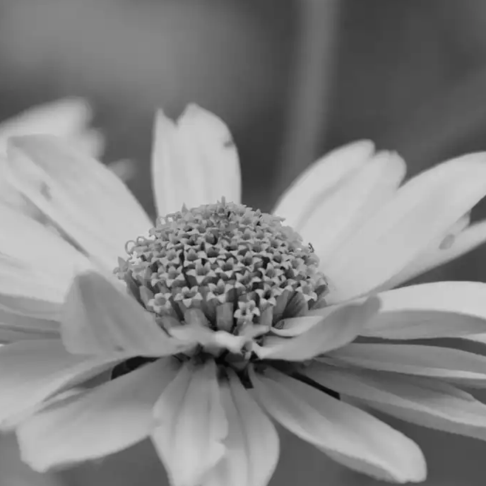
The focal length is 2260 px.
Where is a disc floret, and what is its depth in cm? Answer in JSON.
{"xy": [221, 270], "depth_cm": 21.6}
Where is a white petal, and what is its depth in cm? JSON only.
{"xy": [442, 368], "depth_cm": 20.6}
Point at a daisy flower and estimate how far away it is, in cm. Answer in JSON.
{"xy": [222, 312], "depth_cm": 21.5}
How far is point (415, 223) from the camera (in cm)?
21.3
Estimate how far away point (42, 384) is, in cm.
20.4
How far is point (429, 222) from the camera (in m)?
0.213
